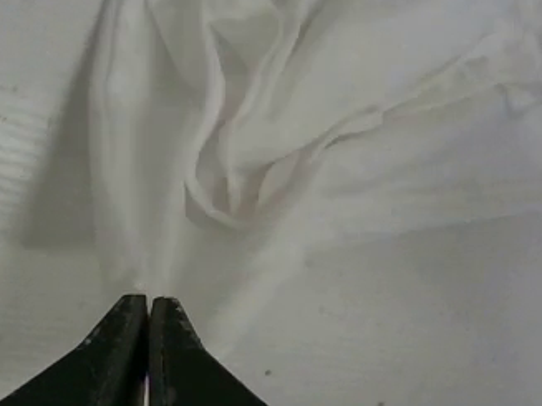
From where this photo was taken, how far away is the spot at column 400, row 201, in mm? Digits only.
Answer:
306
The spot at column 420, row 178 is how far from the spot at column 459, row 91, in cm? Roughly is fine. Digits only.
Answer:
5
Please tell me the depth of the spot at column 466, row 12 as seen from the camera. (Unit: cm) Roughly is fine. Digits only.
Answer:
32
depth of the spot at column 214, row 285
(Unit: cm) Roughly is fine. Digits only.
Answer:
23
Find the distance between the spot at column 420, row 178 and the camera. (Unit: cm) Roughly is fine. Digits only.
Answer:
31
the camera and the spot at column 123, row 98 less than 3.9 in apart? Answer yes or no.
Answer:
No
